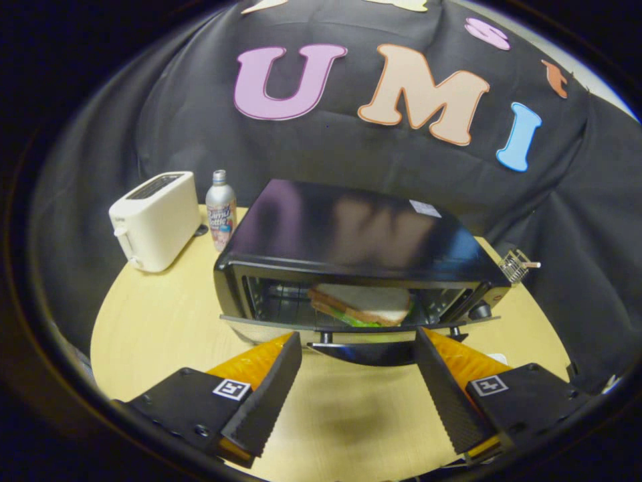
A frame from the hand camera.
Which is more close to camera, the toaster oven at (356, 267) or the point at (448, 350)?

The point at (448, 350).

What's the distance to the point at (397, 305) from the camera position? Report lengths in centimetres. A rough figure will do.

Around 25 centimetres.

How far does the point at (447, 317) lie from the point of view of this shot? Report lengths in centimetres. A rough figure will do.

Around 24 centimetres.

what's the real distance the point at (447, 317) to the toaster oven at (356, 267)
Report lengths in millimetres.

Around 173 millimetres.

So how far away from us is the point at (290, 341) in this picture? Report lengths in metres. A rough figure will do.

Around 0.13 metres.

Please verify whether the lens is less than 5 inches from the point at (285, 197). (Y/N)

N.

